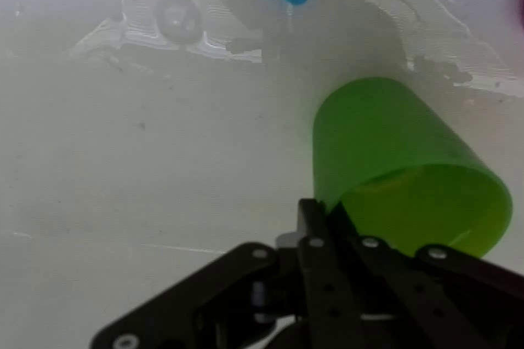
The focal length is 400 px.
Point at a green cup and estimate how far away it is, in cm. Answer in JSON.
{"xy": [378, 132], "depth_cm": 16.3}
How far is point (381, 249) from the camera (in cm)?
12.4
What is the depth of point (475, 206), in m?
0.17
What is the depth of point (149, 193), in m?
0.26
